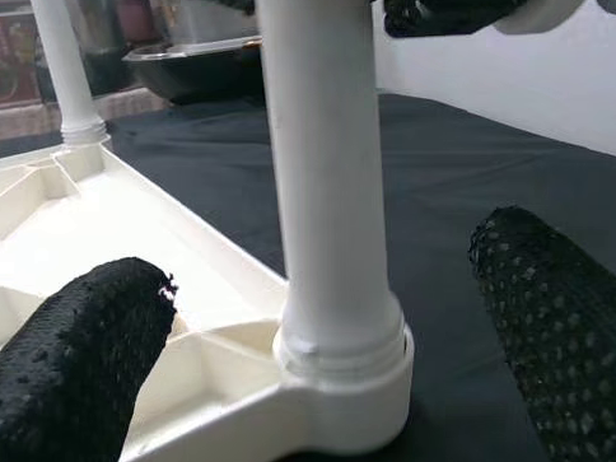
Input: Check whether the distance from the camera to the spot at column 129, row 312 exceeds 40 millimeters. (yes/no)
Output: yes
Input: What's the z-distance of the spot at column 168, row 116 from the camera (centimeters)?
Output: Maybe 74.9 centimeters.
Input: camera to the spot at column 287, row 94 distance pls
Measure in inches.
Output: 5.3 inches.
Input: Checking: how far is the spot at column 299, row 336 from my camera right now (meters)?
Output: That's 0.168 meters.
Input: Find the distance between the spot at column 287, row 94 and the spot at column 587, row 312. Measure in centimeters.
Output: Best guess: 9.2 centimeters.
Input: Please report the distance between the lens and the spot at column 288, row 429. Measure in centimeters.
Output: The camera is 17.3 centimeters from the spot at column 288, row 429.
